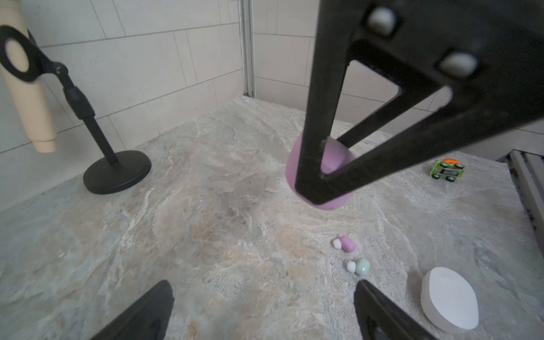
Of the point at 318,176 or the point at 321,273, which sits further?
the point at 321,273

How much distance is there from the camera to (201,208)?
1.036 ft

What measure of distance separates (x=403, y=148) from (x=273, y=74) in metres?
0.684

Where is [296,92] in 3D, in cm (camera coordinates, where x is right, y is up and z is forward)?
(11.5, 28.1, 64.6)

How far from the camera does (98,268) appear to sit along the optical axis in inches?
9.73

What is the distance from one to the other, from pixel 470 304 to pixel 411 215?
0.130 metres

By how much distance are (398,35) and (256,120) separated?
51.3 centimetres

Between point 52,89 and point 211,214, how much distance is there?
1.175 ft

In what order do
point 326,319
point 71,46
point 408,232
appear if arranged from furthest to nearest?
point 71,46
point 408,232
point 326,319

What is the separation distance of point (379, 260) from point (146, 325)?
0.883ft

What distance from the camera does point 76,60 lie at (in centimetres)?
34.9

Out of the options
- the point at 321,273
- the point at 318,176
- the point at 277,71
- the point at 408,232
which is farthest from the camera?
the point at 277,71

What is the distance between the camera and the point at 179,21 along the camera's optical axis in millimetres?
465

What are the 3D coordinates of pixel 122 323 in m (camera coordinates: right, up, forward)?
(-0.047, -0.044, 0.063)

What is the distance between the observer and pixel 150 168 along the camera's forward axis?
0.393m

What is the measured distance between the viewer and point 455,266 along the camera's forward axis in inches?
9.54

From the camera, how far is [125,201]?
0.331m

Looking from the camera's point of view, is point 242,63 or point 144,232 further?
point 242,63

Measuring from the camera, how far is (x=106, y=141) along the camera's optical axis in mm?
343

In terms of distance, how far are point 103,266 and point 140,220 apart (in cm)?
7.1

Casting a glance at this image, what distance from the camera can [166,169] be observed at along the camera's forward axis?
0.393m

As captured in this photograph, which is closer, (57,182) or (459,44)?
(459,44)

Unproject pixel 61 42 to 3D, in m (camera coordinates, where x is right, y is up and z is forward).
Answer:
(-0.346, 0.225, 0.327)
